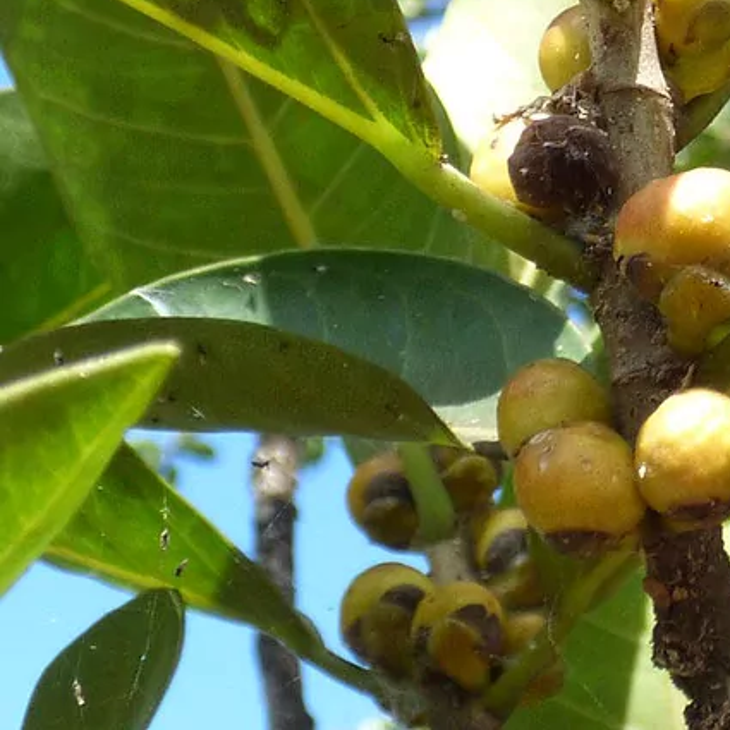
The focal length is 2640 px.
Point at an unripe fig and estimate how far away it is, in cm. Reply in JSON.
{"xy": [694, 231], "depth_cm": 23.0}
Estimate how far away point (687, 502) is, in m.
0.23
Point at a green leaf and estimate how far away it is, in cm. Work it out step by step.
Pixel: (377, 327)
Edge pixels: (95, 313), (583, 358)
Span in the image = √((583 - 95)² + (358 - 313)²) = 490 px
Real span ≈ 4.9 cm
Depth = focal length · real span / span in the image = 2640 · 4.9 / 490 = 26.4 cm
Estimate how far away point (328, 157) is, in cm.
29.8
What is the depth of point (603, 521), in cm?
22.9
